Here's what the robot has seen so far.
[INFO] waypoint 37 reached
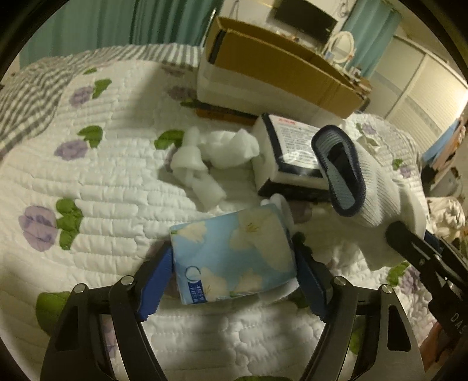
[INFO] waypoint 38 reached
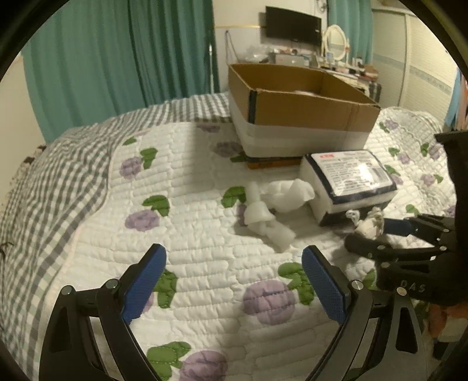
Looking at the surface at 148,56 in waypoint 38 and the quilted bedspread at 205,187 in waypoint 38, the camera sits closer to the quilted bedspread at 205,187 in waypoint 38.
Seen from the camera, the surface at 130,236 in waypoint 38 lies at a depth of 179 millimeters.
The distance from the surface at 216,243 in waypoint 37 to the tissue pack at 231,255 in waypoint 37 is 12 millimeters.
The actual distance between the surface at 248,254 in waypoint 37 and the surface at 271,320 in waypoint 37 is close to 68 millimeters.
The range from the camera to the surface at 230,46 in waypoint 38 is 1460 millimeters.
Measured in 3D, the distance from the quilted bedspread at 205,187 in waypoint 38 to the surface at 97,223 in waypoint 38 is 149 millimeters.
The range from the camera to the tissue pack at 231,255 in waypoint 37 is 103 millimeters.
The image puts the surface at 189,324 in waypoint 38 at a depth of 126 millimeters.
